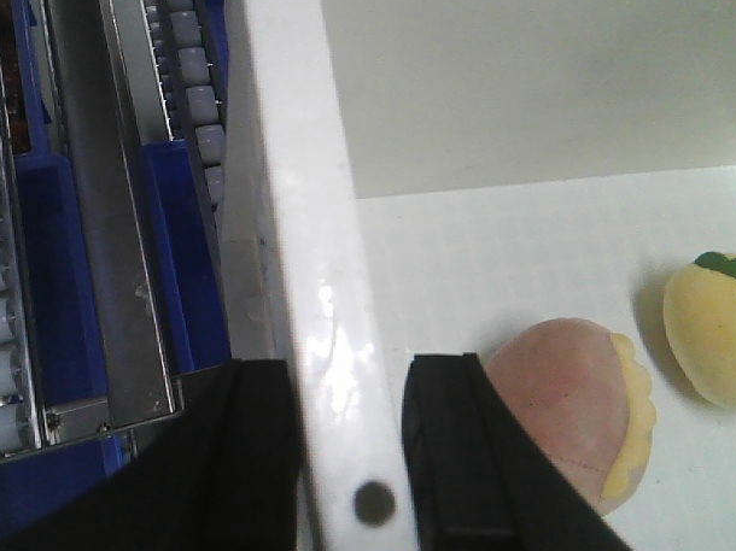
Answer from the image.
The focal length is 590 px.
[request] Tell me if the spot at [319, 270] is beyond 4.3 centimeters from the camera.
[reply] Yes
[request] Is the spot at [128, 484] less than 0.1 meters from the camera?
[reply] Yes
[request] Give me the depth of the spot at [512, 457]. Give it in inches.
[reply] 3.2 inches
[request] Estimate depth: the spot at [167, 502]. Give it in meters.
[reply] 0.070 meters
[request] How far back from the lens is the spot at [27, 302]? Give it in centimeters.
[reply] 35.6 centimeters
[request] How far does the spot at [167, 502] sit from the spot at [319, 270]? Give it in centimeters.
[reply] 4.3 centimeters
